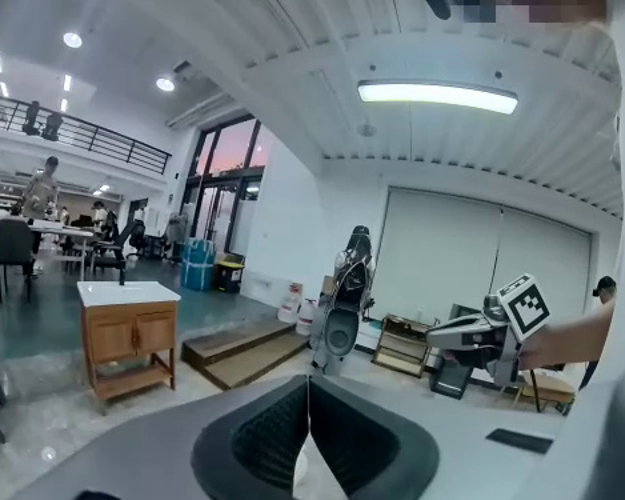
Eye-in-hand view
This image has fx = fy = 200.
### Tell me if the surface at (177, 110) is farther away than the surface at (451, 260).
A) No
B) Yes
B

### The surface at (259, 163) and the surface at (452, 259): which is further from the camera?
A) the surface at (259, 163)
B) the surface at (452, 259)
A

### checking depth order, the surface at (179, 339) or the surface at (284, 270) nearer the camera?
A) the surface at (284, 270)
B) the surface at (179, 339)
B

